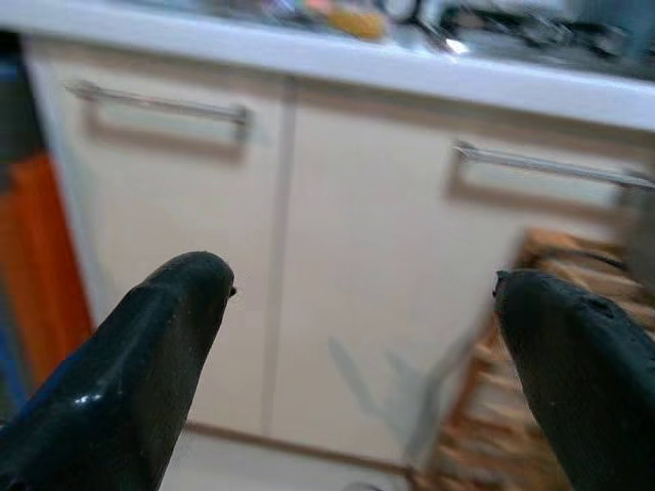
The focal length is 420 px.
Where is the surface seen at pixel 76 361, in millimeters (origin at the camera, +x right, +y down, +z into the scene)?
(-36, 18, 60)

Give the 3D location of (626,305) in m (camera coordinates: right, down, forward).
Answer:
(0.282, 0.061, 0.386)

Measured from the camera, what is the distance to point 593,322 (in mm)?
70

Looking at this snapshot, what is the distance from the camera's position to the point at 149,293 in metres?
0.073

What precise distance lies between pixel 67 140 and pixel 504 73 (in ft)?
1.655

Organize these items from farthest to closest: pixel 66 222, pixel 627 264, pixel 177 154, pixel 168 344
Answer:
pixel 66 222 > pixel 177 154 > pixel 627 264 > pixel 168 344

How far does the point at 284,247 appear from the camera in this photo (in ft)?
1.822

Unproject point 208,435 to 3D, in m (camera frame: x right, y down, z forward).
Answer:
(-0.252, 0.414, 0.877)

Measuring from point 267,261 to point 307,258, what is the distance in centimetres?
5.7

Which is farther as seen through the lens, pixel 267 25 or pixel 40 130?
pixel 40 130

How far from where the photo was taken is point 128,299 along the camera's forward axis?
0.072m

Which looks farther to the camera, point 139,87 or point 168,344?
point 139,87

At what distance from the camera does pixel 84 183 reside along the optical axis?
537mm

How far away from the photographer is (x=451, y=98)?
16.44 inches

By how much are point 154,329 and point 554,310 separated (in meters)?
0.072

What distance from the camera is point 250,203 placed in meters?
0.525

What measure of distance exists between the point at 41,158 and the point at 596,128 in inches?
26.41

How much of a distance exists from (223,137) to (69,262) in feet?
1.195

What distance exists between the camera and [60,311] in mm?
665

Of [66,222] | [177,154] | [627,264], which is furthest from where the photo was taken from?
[66,222]

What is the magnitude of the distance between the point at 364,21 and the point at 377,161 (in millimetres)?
146

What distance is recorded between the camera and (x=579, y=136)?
1.392 ft
